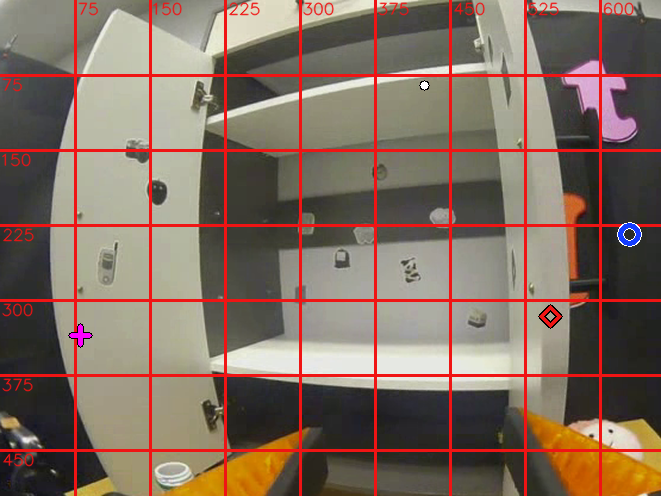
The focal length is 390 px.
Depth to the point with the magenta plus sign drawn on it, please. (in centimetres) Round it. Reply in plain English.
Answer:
39 cm or so.
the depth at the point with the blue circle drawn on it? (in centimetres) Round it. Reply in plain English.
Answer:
Maybe 71 cm.
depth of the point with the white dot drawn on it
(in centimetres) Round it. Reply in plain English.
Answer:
Approximately 49 cm.
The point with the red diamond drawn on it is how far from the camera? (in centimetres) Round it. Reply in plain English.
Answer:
18 cm from the camera.
